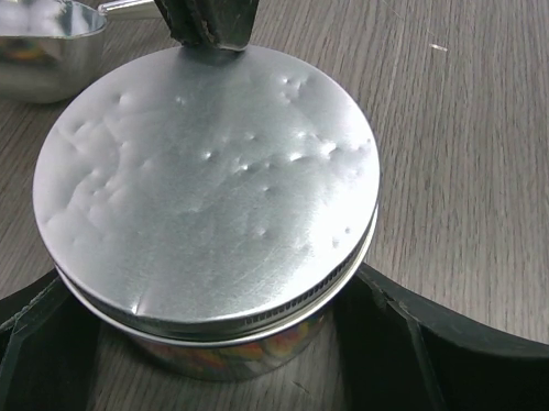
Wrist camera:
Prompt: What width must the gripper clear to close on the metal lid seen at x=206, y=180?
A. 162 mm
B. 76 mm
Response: B

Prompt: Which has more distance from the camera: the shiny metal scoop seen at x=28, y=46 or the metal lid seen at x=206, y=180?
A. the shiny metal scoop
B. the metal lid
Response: A

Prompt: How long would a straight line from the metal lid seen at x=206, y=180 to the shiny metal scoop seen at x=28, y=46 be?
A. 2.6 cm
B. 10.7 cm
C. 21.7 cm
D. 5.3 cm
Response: B

